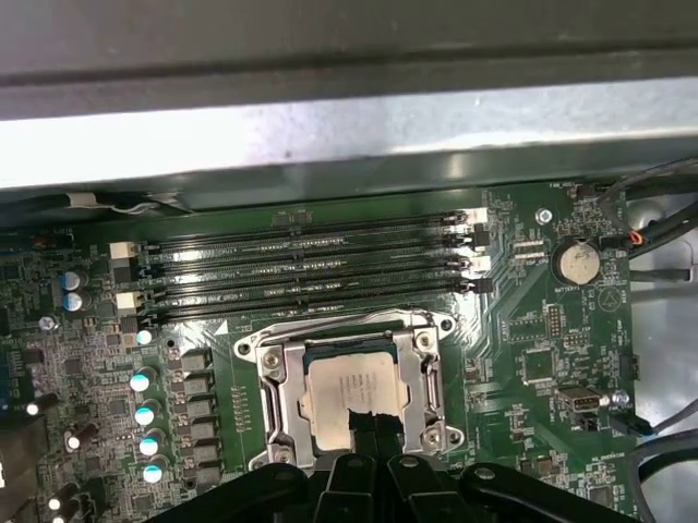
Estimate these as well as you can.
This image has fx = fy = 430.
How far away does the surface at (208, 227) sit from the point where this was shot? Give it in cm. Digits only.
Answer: 19.3
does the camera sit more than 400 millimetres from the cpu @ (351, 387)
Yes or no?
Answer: No
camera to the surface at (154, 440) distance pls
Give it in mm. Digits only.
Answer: 189
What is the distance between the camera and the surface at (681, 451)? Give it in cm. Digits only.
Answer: 22.9
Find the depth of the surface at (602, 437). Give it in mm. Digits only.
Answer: 220
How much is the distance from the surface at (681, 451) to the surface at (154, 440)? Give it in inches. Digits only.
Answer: 10.6
